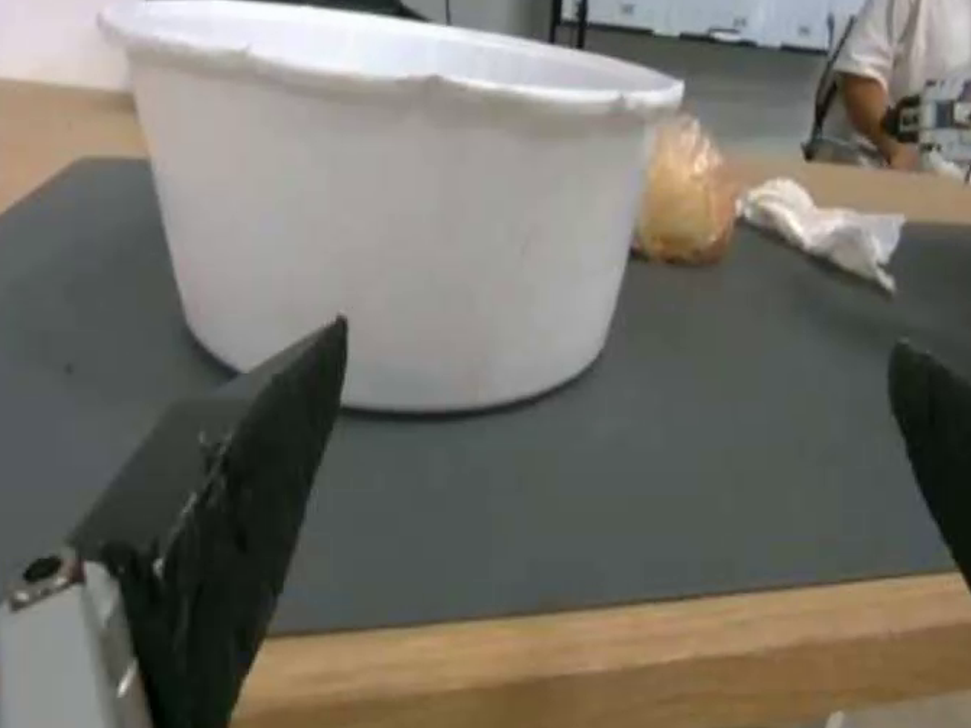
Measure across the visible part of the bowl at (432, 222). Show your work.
Real size ≈ 17.7 cm
Endpoints: (154, 178), (627, 253)
Size in the image = sqrt((627 - 154)^2 + (253 - 178)^2) = 479 px
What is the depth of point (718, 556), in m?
0.225
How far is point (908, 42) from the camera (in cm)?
186.1
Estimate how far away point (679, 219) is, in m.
0.447
